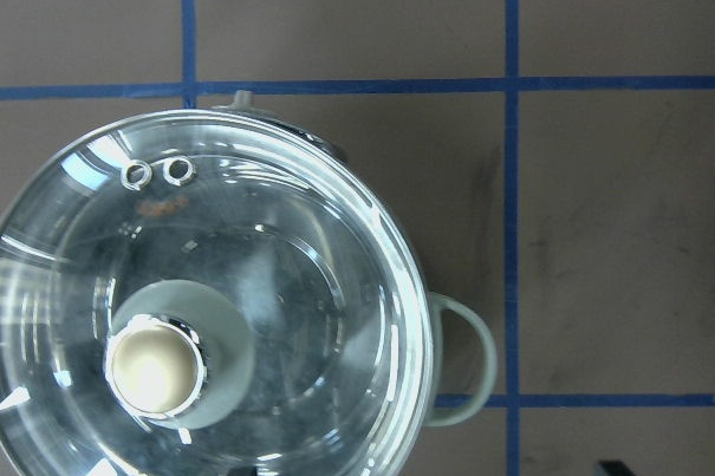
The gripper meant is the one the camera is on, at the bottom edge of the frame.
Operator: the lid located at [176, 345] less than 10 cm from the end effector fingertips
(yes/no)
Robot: no
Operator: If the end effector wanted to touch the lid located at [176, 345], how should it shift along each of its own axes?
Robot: left: 10.1 cm / up: 2.0 cm / forward: 8.0 cm
